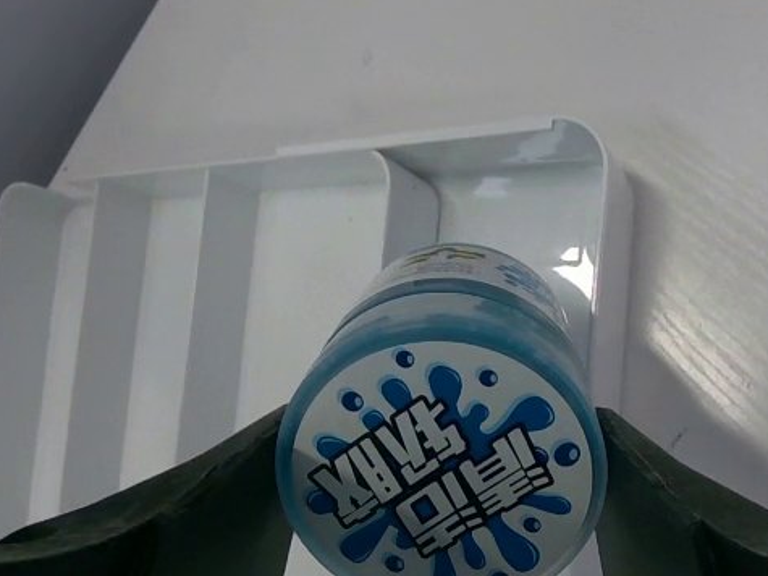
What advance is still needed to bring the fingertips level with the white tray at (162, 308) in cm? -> 14.5
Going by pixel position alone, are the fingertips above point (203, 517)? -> yes
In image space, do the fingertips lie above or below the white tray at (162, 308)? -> below
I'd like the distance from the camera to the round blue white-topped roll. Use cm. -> 11.4
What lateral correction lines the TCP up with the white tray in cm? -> left: 15.7
